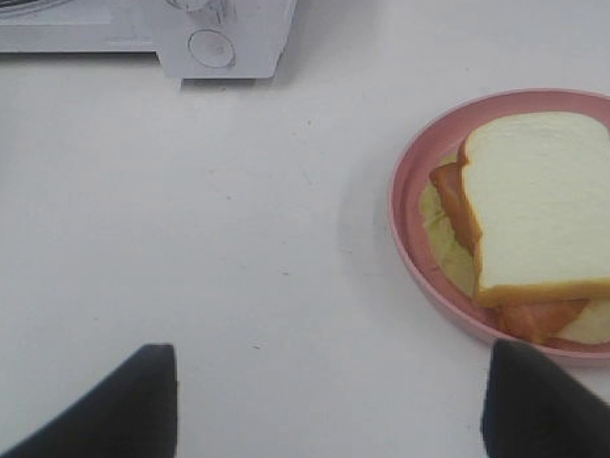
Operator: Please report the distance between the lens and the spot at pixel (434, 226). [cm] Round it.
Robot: roughly 41 cm
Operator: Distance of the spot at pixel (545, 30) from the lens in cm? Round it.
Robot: roughly 55 cm
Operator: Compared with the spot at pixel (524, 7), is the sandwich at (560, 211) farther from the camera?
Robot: no
